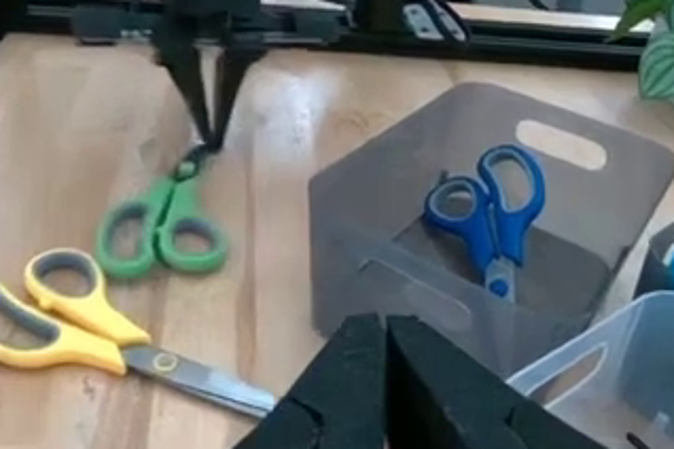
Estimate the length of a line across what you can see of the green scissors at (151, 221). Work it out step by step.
Physical size ≈ 6.3 cm
Edge pixels: (99, 234), (200, 210)
Size in the image = √((200 - 99)² + (234 - 210)²) = 104 px
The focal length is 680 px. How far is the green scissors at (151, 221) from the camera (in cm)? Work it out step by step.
Depth = focal length × physical size / size in the image = 680 × 6.3 / 104 = 41.2 cm
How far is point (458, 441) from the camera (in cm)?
6.5
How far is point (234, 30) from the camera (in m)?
0.455
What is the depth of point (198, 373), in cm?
32.2
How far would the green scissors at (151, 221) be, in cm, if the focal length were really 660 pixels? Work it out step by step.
Depth = focal length × physical size / size in the image = 660 × 6.3 / 104 = 40.0 cm
